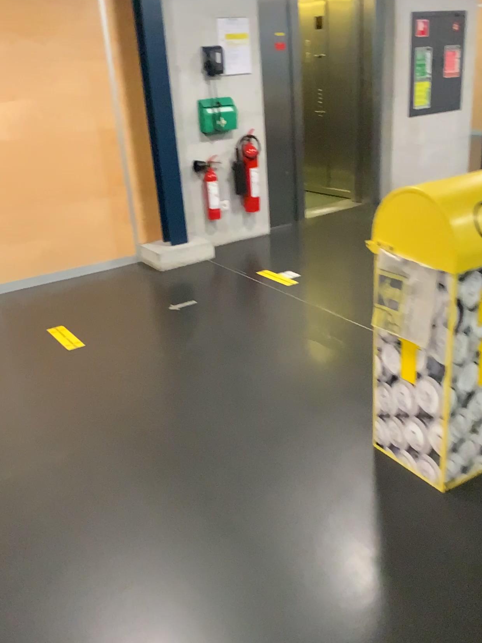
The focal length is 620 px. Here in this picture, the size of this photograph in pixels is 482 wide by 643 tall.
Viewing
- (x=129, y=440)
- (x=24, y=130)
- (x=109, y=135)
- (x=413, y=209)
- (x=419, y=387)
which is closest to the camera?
(x=413, y=209)

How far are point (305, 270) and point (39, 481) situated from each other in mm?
2686

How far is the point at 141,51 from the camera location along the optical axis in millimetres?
4712

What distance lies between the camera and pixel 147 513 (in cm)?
223

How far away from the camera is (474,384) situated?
213 cm

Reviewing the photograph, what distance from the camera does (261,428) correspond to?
2696 millimetres

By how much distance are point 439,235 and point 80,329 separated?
2.57 m

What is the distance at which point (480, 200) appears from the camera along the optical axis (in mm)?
1972

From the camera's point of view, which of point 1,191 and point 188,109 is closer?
point 1,191

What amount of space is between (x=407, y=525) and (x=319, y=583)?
0.40m

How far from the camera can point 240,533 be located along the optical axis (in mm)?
2083

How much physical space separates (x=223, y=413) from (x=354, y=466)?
0.70m

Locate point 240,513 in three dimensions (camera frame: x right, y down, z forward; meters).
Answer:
(0.00, 0.68, 2.18)

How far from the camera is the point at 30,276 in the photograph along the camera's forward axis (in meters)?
4.77

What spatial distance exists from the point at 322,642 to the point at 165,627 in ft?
1.47

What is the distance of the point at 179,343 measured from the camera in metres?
3.58

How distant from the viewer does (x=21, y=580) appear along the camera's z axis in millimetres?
1963

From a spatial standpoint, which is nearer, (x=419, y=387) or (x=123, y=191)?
(x=419, y=387)

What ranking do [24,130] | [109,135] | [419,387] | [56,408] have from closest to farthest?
[419,387] → [56,408] → [24,130] → [109,135]

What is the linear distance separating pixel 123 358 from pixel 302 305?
3.94 ft

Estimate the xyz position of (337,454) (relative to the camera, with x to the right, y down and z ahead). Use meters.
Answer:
(0.39, 0.54, 2.48)

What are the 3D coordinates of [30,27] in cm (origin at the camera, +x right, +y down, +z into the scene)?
(-144, -200, 429)

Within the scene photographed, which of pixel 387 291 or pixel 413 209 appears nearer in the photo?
pixel 413 209
